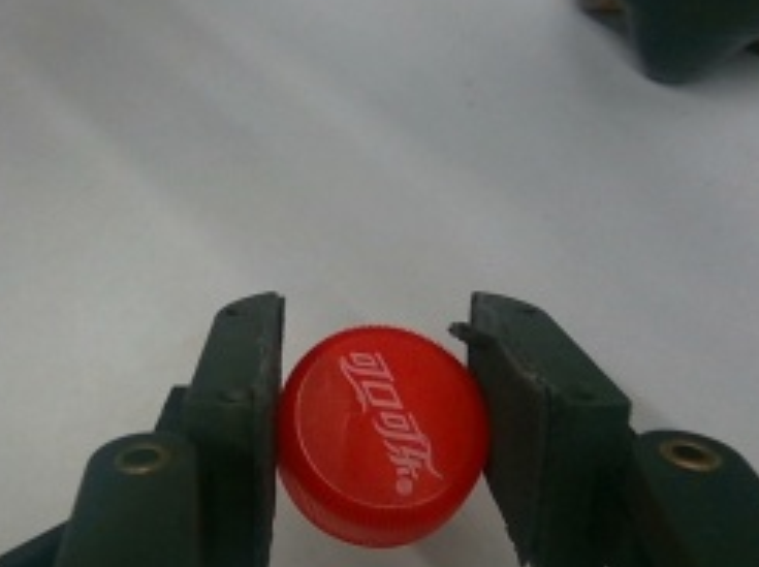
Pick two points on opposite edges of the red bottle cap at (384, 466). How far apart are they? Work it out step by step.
Actual size ≈ 2.7 cm
Endpoints: (384, 326), (384, 546)
Size in the image = 546 - 326 = 220 px
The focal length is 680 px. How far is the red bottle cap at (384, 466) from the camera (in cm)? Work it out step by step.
Depth = focal length * actual size / size in the image = 680 * 2.7 / 220 = 8.3 cm
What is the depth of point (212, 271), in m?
0.150
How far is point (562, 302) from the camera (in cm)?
13.4
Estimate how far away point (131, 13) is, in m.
0.181
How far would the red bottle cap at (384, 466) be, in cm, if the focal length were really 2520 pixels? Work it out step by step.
Depth = focal length * actual size / size in the image = 2520 * 2.7 / 220 = 30.9 cm
